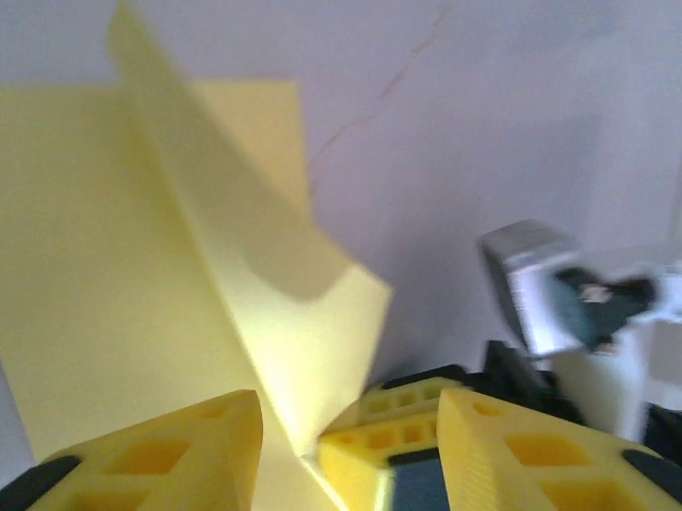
the paper at pixel (128, 277) depth (from camera) ... 0.118 m.
distance camera to the spot at pixel (156, 35) ... 0.113 m.
more distant of the spot at pixel (163, 457) / the spot at pixel (638, 300) ... The spot at pixel (638, 300).
point-to-point distance the spot at pixel (433, 459)–the paper at pixel (128, 277) ... 0.112 m.
camera range to the spot at pixel (210, 479) ... 0.062 m.
the spot at pixel (64, 298) camera distance ... 0.109 m.
Distance (the spot at pixel (210, 479), the spot at pixel (156, 35)) ... 0.111 m.
